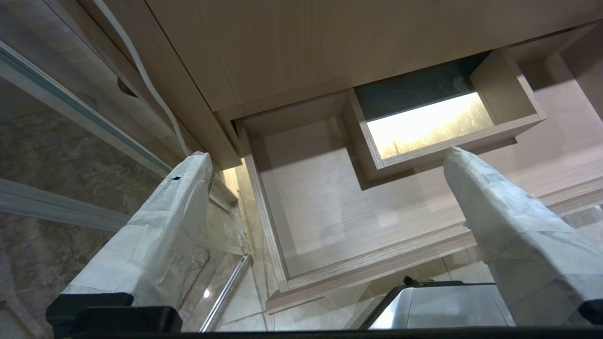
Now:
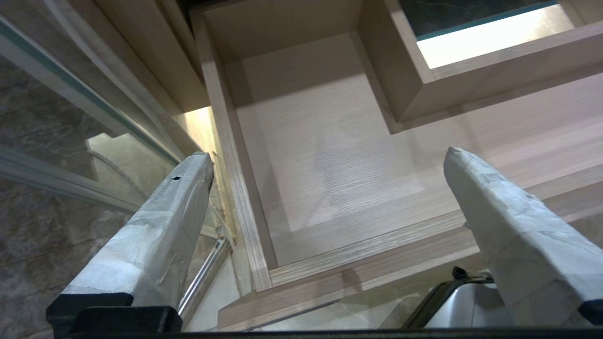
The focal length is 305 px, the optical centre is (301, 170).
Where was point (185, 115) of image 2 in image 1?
[223, 171]
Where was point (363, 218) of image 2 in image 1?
[343, 246]
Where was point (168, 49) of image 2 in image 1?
[223, 147]
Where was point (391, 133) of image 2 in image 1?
[362, 189]
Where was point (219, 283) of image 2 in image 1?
[243, 287]
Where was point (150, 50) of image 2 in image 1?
[213, 149]
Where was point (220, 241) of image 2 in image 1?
[245, 256]
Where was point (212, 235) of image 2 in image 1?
[239, 253]
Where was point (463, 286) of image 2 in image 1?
[405, 290]
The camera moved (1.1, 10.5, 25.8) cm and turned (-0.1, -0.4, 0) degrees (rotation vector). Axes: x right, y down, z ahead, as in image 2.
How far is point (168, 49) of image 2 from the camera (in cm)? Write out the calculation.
In image 1: (223, 147)
Lens distortion: small
Corrected for the turn = (223, 147) rotated by (0.1, 0.4, 0) degrees = (225, 147)
Shift in y = 147 - 49 = 98 px
Pixels from centre = 147 - 170 = -23 px
Depth = (focal length * move down - pixels from centre * move ahead) / shift = (305 * 10.5 - (-23) * 25.8) / 98 = (3202.5 - (-593.4)) / 98 = 3795.9 / 98 = 38.7 cm
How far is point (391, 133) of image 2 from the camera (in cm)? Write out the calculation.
In image 1: (362, 189)
Lens distortion: small
Corrected for the turn = (362, 189) rotated by (0.1, 0.4, 0) degrees = (364, 188)
Shift in y = 188 - 133 = 55 px
Pixels from centre = 188 - 170 = 18 px
Depth = (focal length * move down - pixels from centre * move ahead) / shift = (305 * 10.5 - 18 * 25.8) / 55 = (3202.5 - 464.4) / 55 = 2738.1 / 55 = 49.8 cm
